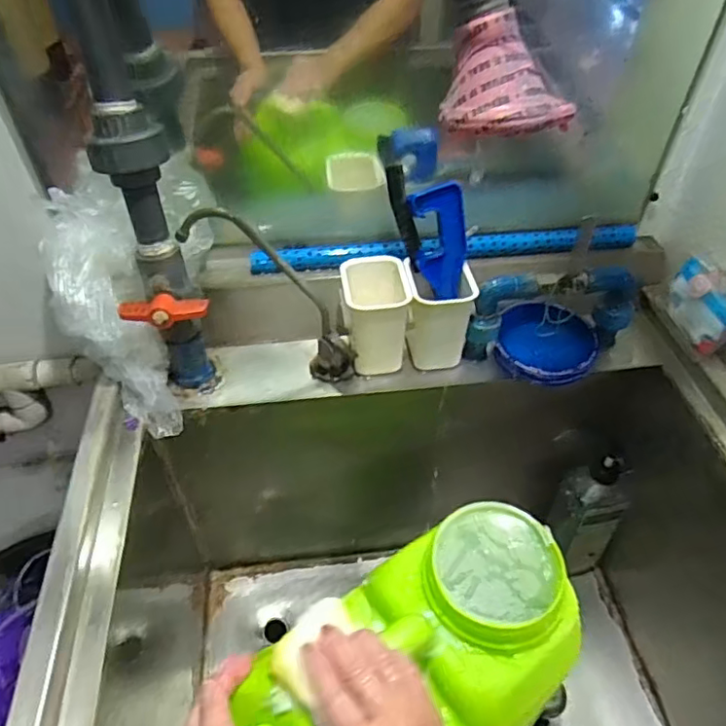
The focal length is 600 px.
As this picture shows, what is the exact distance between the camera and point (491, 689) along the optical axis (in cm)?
47.9

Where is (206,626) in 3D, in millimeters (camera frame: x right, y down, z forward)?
(-224, 378, 857)

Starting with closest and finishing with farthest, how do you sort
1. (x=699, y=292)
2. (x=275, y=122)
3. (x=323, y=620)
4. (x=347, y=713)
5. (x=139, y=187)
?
(x=347, y=713)
(x=323, y=620)
(x=139, y=187)
(x=699, y=292)
(x=275, y=122)

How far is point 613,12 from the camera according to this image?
213.5 centimetres

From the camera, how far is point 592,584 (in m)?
0.909

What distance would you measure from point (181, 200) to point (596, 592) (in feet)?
2.620

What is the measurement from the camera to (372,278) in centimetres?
70.7

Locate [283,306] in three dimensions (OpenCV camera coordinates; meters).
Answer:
(-0.098, -0.070, 0.737)

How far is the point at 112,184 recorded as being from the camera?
561 millimetres

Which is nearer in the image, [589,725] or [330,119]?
[589,725]

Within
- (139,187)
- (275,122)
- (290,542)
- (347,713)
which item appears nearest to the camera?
(347,713)

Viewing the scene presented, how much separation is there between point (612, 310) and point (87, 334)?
575mm

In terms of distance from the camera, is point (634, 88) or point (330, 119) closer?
point (634, 88)

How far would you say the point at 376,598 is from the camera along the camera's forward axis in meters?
0.542

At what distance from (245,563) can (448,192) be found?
649 mm

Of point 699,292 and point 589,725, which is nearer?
point 699,292

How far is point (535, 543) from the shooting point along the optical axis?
20.59 inches

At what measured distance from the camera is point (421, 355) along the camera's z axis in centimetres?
69.6

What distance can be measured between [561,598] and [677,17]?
0.706 m

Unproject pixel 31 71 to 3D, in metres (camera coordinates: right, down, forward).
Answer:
(-0.317, -0.279, 0.572)

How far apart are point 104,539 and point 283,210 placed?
41.3 cm

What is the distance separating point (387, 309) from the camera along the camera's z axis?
643mm

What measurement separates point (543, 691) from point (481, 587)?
0.104 meters
